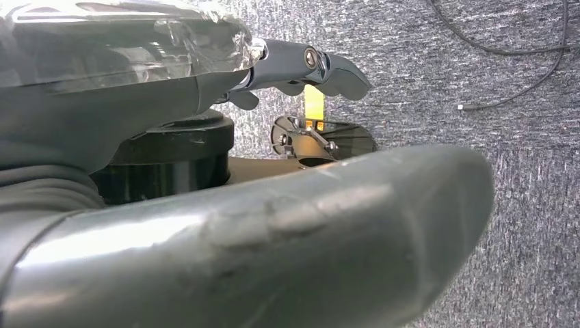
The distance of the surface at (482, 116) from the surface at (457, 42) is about 5.4 in.
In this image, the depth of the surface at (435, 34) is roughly 20.2 in.
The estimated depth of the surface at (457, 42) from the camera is 20.0 in.
